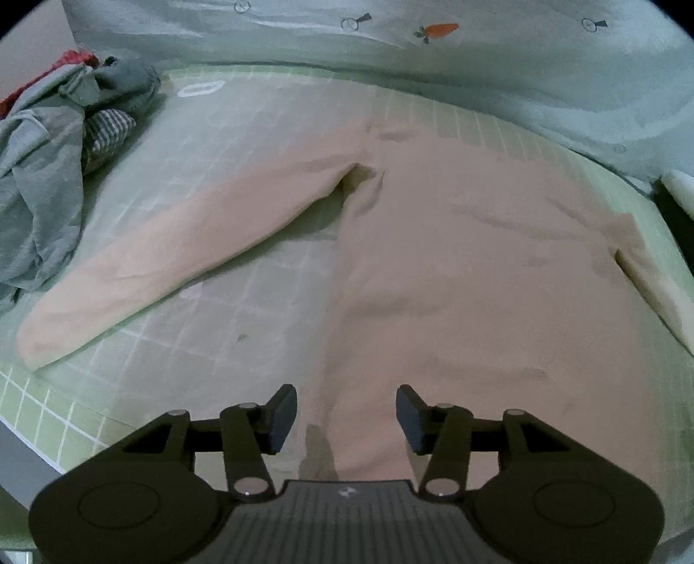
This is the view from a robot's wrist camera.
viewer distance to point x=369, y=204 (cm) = 31.5
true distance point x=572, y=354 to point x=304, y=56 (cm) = 58.6
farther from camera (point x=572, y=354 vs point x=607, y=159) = point x=607, y=159
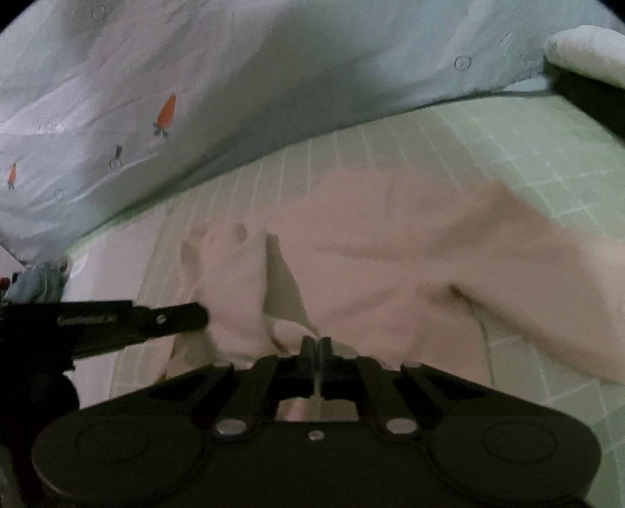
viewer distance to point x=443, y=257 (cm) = 21.1
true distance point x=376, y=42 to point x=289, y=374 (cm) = 38.4
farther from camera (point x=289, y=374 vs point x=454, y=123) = point x=454, y=123
